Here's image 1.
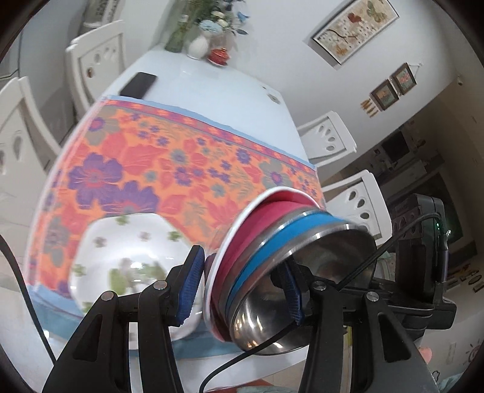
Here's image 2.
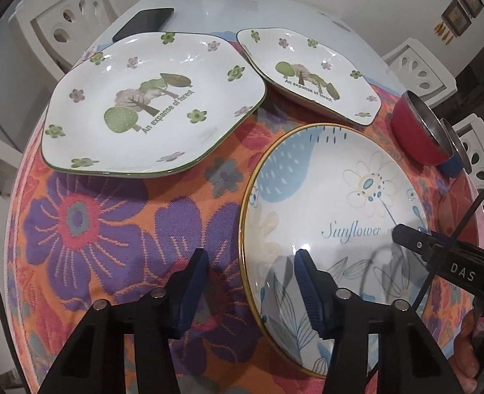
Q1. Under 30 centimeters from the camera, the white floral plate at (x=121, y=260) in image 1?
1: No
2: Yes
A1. 2

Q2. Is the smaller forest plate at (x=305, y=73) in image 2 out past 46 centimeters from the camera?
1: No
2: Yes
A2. 1

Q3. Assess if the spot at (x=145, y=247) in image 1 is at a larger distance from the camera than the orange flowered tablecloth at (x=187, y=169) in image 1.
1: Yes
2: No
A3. 2

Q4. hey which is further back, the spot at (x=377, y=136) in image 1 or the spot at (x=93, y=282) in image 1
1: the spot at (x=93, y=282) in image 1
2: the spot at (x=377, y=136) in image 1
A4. 2

